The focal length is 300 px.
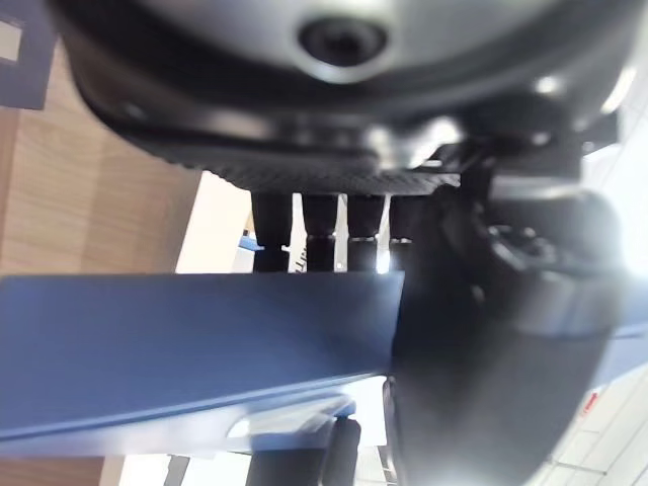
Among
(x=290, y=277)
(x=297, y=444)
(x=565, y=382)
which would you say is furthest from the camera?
(x=297, y=444)

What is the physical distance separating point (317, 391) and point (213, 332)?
0.030 m

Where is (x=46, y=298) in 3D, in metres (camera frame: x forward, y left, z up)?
(0.068, 0.066, -0.009)

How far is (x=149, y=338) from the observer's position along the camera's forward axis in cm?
6.9

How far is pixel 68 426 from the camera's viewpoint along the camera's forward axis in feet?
0.183

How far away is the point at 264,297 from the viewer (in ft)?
0.282

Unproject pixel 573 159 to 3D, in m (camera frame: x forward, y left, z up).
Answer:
(0.038, -0.030, 0.013)

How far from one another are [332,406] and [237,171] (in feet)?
0.212

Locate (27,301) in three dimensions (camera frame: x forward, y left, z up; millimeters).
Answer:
(66, 69, -9)

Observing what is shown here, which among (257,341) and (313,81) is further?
(257,341)

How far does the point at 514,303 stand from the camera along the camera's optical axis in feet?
0.115

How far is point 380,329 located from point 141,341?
5.9 cm

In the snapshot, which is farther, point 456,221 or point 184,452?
point 184,452

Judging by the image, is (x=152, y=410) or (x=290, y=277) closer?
(x=152, y=410)

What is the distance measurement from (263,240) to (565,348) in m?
0.120

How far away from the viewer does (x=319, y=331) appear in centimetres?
8.1

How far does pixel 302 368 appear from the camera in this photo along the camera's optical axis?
0.073m

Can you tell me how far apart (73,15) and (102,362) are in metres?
0.063

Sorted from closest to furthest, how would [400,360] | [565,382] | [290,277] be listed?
[565,382] → [400,360] → [290,277]

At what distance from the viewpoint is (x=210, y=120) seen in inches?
1.83

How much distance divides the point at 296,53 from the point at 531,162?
0.112 ft

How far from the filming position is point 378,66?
1.60 inches

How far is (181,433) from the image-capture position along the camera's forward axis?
0.228 ft
